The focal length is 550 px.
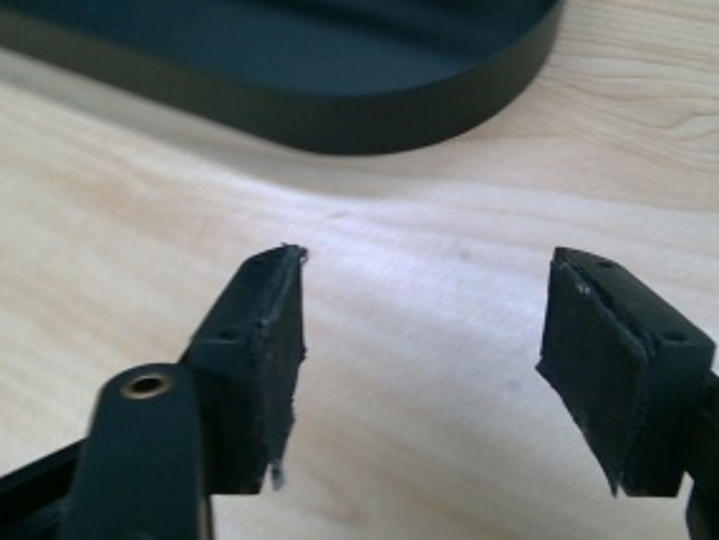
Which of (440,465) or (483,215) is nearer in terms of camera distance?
(440,465)

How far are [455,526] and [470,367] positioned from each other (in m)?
0.041

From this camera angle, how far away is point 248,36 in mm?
214

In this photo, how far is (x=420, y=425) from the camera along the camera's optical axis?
0.482 ft

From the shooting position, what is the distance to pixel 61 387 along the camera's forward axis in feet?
0.532

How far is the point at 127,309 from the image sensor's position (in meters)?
0.171

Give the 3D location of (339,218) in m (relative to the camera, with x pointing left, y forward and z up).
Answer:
(0.006, 0.177, 0.017)

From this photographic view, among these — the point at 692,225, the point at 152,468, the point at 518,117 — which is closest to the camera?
the point at 152,468

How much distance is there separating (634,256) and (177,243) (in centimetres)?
14.2

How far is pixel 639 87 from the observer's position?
0.618 ft

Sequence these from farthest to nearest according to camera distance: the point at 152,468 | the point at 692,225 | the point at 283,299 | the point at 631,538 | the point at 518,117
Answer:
the point at 518,117 > the point at 692,225 > the point at 631,538 > the point at 283,299 > the point at 152,468

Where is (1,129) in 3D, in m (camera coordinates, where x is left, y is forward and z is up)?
(0.134, 0.209, 0.052)

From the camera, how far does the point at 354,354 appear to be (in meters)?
0.157

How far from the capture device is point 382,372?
6.08 inches

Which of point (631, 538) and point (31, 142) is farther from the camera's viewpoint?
point (31, 142)

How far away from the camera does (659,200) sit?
16.9cm

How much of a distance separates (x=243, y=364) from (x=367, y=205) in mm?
113

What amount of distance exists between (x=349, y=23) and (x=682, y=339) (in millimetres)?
182

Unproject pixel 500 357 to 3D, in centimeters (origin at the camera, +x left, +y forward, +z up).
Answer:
(-4.0, 15.3, -2.4)

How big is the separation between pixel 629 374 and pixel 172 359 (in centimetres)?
12.8

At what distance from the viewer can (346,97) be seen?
0.526 feet

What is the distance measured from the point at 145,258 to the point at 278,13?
112 millimetres

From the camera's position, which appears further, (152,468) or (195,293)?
(195,293)
